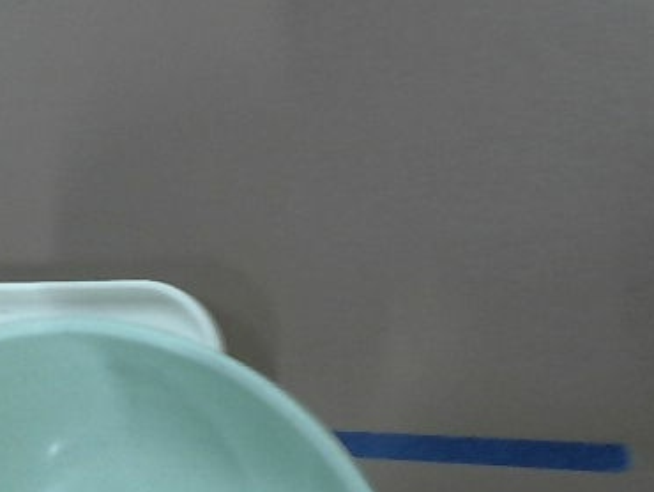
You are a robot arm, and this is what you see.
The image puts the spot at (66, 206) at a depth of 35.6 cm.
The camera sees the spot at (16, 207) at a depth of 36.4 cm.
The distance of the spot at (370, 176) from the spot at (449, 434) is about 10.2 cm.
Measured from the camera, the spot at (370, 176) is 31.6 cm away.
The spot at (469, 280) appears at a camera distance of 30.2 cm.
